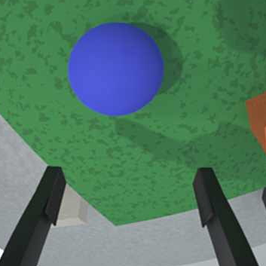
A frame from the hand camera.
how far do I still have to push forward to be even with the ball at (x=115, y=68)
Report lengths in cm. 1.7
